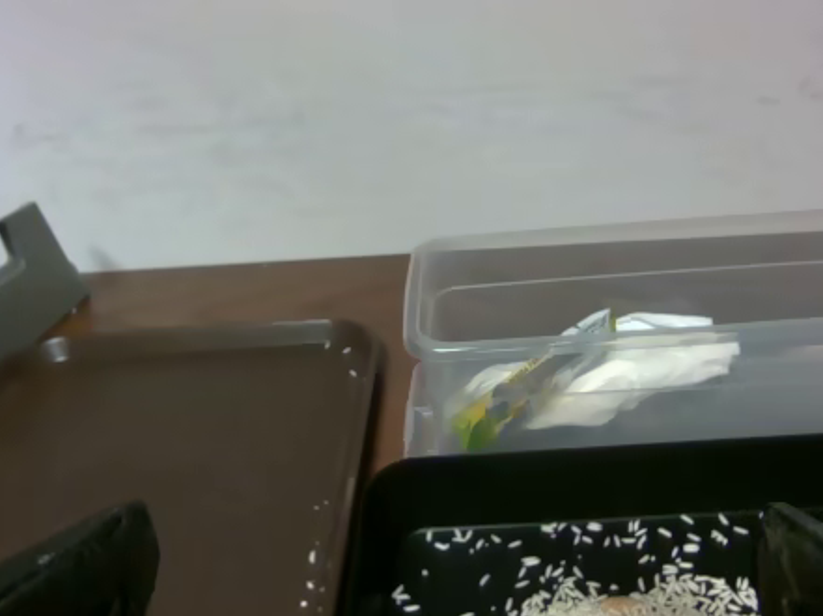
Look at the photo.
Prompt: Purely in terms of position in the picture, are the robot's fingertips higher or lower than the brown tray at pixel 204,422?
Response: Lower.

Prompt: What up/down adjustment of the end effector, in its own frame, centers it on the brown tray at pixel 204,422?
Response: Down: 14.5 centimetres.

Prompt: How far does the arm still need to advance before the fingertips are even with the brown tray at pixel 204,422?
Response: Approximately 26.1 centimetres.

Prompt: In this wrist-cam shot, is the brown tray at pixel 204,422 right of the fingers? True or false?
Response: False.

